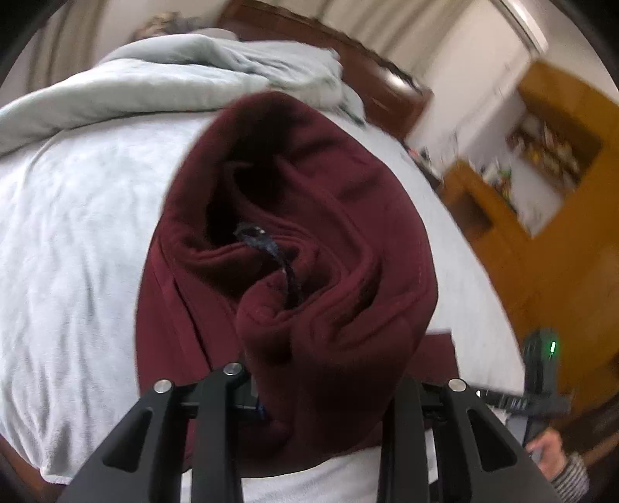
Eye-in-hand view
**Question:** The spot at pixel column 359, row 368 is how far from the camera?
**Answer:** 54 mm

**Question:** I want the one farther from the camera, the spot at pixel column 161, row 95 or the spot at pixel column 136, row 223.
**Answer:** the spot at pixel column 161, row 95

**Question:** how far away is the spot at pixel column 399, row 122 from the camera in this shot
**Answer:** 1566 mm

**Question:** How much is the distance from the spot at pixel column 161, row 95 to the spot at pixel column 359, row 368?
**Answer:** 663 mm

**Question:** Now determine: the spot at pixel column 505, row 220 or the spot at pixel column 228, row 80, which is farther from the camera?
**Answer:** the spot at pixel column 505, row 220

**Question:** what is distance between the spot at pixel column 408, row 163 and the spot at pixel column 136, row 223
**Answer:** 1472 mm

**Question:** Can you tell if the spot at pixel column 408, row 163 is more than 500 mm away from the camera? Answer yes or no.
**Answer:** yes

